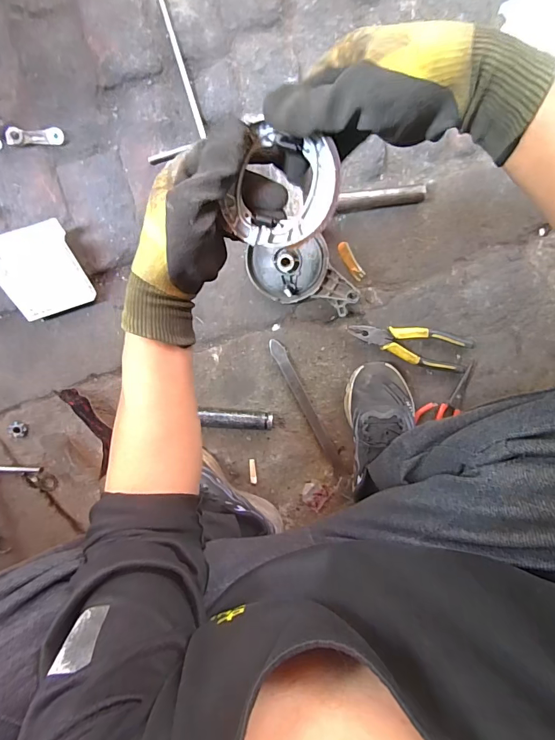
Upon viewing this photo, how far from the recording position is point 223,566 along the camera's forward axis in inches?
16.94

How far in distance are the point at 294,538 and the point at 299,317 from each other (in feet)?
1.098

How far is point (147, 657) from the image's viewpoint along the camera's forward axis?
25.0 centimetres

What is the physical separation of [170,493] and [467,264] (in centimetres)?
56.8

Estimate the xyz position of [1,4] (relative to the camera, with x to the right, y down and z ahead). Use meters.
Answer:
(-0.398, -0.526, 0.578)

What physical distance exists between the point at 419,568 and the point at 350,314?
443 millimetres

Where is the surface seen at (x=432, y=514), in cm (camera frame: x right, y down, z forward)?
(13.9, 13.0, 36.1)

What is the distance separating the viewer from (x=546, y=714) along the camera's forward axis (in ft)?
0.550

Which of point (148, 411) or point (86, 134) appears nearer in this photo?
point (148, 411)

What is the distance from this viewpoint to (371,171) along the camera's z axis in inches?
25.10

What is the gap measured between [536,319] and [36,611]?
0.759 m

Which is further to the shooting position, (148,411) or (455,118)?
(148,411)

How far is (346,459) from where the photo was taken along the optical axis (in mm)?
686

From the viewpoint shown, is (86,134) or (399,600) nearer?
(399,600)

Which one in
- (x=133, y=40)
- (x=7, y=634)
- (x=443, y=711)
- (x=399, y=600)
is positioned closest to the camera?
(x=443, y=711)

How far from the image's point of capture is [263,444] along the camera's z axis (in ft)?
2.248

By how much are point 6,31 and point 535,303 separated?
90.8 centimetres

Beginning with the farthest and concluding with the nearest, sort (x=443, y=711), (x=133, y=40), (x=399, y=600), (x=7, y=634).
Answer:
(x=133, y=40) → (x=7, y=634) → (x=399, y=600) → (x=443, y=711)

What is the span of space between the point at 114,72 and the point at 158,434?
0.573m

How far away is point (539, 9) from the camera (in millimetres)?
573

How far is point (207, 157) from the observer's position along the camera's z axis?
303mm

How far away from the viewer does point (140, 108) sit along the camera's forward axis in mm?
607

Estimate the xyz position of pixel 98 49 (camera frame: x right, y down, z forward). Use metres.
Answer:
(-0.264, -0.474, 0.593)
